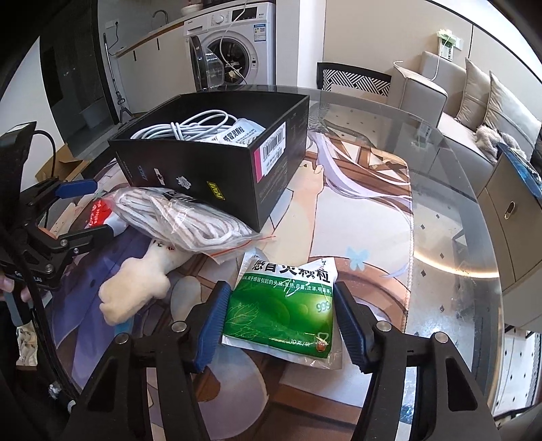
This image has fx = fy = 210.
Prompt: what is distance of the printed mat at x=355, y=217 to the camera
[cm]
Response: 17.0 centimeters

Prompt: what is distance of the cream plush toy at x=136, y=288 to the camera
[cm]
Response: 9.1 centimeters

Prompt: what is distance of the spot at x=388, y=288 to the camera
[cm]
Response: 13.1 centimeters

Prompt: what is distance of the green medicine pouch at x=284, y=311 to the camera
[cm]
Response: 9.9 centimeters

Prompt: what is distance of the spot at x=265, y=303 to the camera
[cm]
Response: 10.2 centimeters

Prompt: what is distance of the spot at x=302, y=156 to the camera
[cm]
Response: 21.2 centimeters

